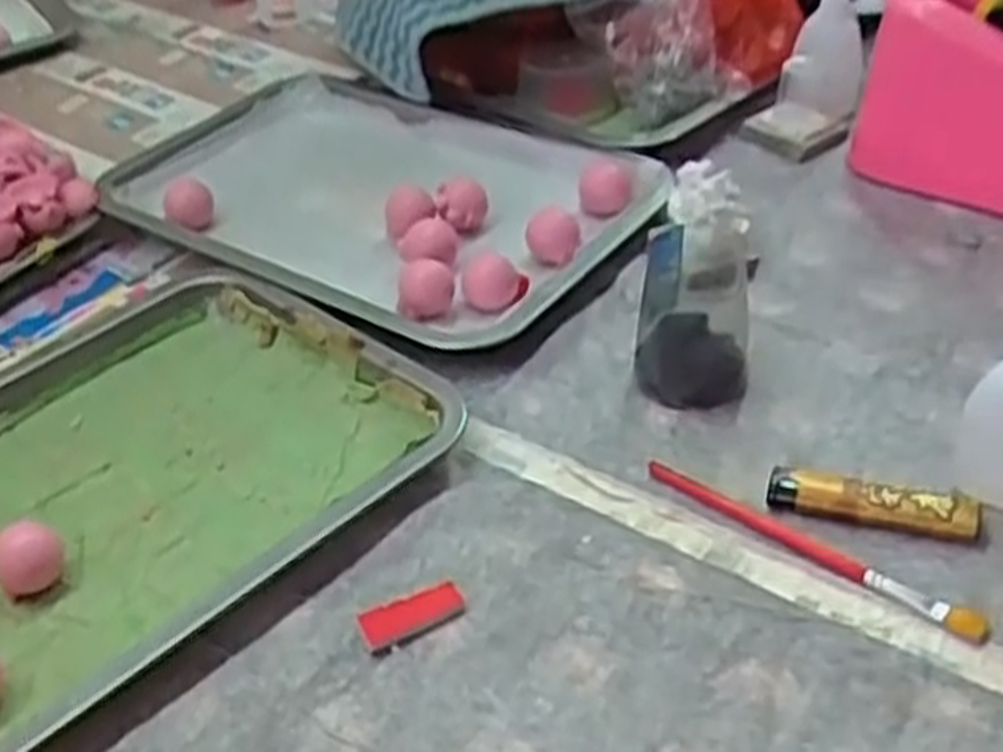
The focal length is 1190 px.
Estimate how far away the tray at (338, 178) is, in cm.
69.7
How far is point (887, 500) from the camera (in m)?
0.463
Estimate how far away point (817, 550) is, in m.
0.462
